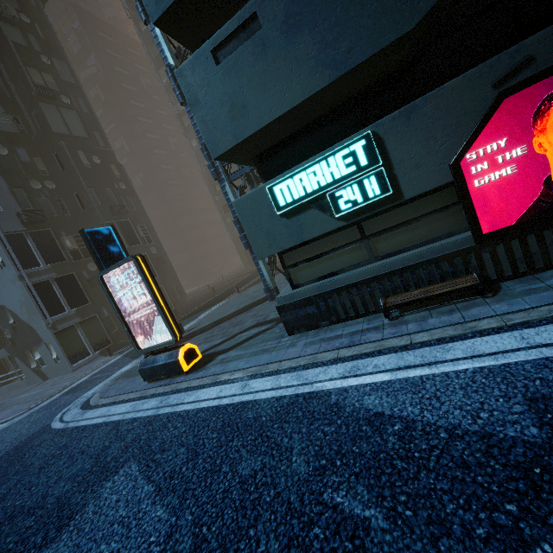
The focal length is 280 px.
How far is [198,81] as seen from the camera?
5891mm

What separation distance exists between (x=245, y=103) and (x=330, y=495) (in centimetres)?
649

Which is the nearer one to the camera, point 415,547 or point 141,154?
point 415,547

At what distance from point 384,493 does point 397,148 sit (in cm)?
506

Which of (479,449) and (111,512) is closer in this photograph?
(479,449)

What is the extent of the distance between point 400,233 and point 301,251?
2135mm

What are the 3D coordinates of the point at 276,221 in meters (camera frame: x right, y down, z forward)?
(0.01, -1.22, 6.15)

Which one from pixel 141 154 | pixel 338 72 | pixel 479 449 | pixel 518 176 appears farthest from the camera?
pixel 141 154

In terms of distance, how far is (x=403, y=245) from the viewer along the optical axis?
5.71 meters

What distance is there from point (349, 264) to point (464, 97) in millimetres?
3447

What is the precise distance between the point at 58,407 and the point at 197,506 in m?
9.83

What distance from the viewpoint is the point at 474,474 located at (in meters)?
2.24

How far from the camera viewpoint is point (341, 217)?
564cm

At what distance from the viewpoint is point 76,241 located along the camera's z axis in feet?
65.7

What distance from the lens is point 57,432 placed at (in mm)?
7363

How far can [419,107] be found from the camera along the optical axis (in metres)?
4.68

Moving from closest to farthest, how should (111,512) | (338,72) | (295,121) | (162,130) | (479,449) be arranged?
(479,449), (111,512), (338,72), (295,121), (162,130)

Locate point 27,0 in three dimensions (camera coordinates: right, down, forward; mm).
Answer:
(-20370, -22558, 22594)

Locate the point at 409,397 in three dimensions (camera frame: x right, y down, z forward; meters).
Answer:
(1.61, 1.45, 3.33)

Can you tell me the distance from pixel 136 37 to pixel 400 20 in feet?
292

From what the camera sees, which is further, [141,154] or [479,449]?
[141,154]

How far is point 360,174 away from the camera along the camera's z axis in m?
5.21

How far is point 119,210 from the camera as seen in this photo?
21.6 metres
